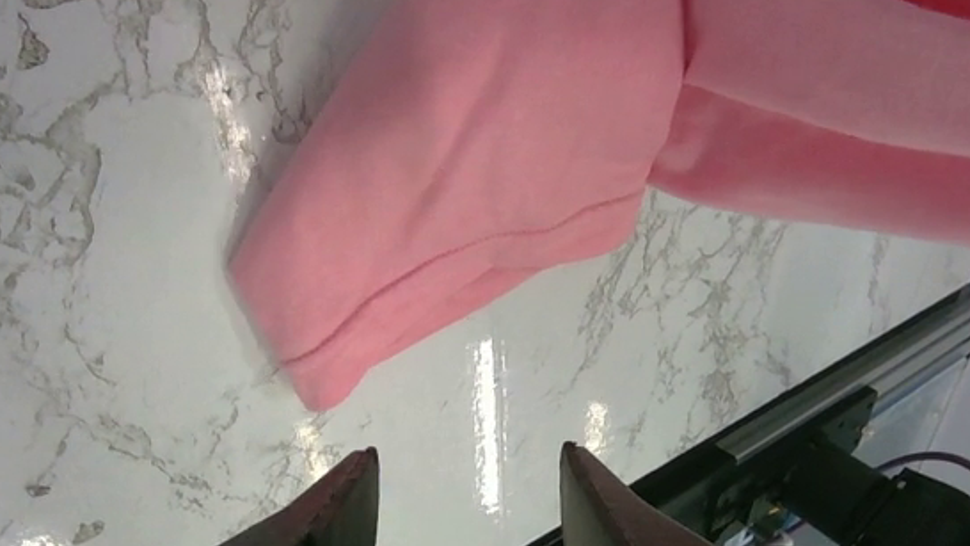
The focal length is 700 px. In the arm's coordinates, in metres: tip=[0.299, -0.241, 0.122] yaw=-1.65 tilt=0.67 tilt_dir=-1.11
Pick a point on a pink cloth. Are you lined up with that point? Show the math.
Pink cloth: at (434, 137)
Spot straight below the gripper: (291, 292)
Gap right in the image ~ 0.046 m
Gap up in the image ~ 0.044 m
Image right, in the arm's axes = (cos(yaw), sin(yaw)) = (cos(-1.65), sin(-1.65)) = (-0.079, -0.997)
Image up, in the arm's axes = (-sin(yaw), cos(yaw)) = (0.997, -0.079)
Move = gap right * image right + gap up * image up = 0.046 * (-0.079, -0.997) + 0.044 * (0.997, -0.079) = (0.040, -0.049) m
New position = tip + move = (0.299, -0.241) + (0.040, -0.049) = (0.339, -0.290) m
Length of the move = sqrt(0.040**2 + (-0.049)**2) = 0.063 m
Lined up (within 0.02 m)? 0.063 >= 0.02, so no
